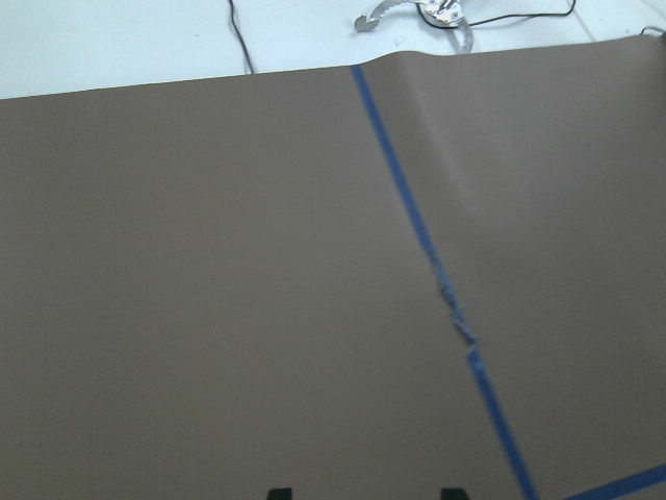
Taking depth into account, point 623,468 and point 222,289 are thirty-one centimetres apart.
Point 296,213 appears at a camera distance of thirty-nine centimetres.
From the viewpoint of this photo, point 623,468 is thirty-two centimetres away.
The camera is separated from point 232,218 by thirty-nine centimetres.
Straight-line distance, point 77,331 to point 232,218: fourteen centimetres.
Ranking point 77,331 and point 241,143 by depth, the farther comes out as point 241,143.
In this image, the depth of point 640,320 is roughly thirty-six centimetres.
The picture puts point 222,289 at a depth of thirty-seven centimetres.
